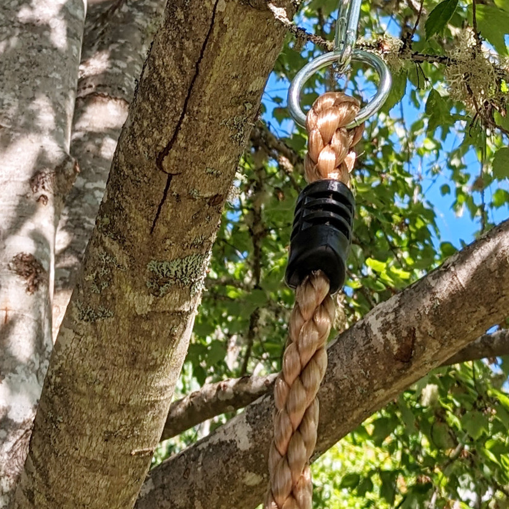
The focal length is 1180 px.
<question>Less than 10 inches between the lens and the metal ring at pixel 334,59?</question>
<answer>No.</answer>
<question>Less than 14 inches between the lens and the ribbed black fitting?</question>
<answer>No.</answer>
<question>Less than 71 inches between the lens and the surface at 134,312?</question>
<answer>Yes.</answer>
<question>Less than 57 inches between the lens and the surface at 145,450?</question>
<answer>Yes.</answer>
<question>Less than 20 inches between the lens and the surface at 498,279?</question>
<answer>No.</answer>
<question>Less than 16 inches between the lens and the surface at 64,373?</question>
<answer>No.</answer>
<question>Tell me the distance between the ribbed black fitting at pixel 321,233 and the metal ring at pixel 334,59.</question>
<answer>4.9 inches.</answer>
